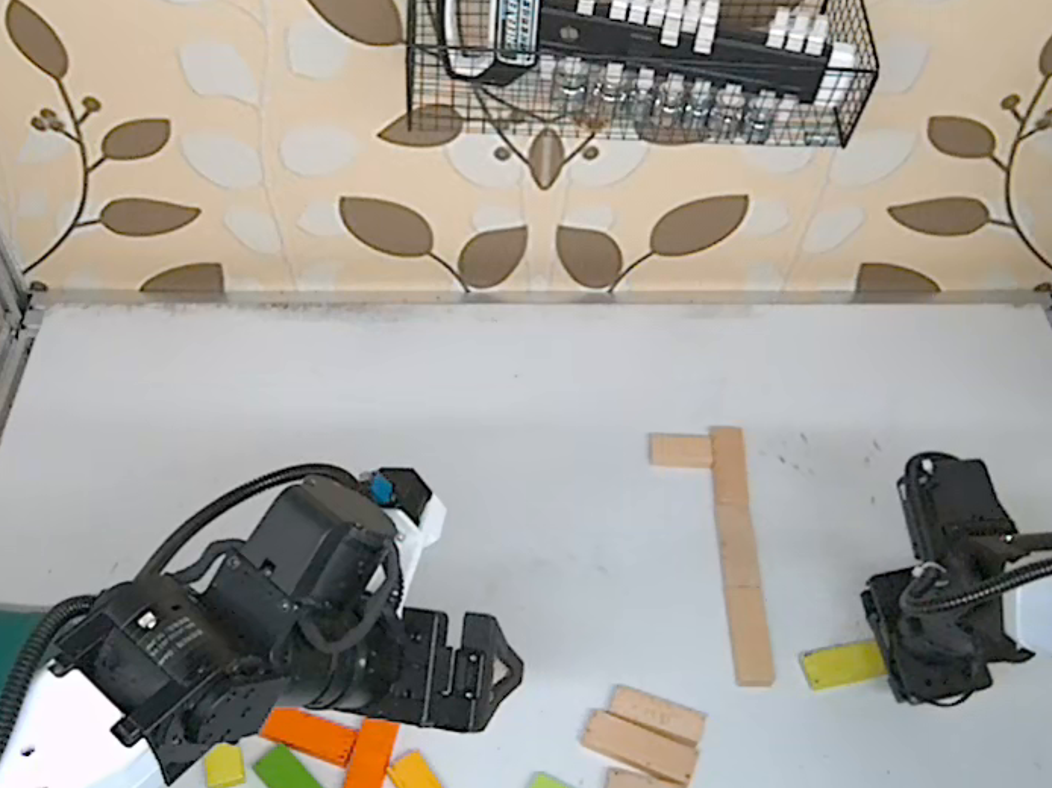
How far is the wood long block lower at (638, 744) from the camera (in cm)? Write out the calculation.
True size ≈ 9.2 cm
Edges: (584, 726), (693, 763)
Size in pixels = √((693 - 584)² + (763 - 726)²) = 115 px
Focal length ≈ 1120 px
Depth = focal length × true size / size in pixels = 1120 × 9.2 / 115 = 89.6 cm
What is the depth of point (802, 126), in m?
0.89
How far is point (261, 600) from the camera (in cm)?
54.6
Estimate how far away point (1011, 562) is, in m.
0.67
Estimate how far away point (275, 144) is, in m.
1.11
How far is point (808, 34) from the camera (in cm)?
82.8
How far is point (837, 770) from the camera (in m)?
0.90
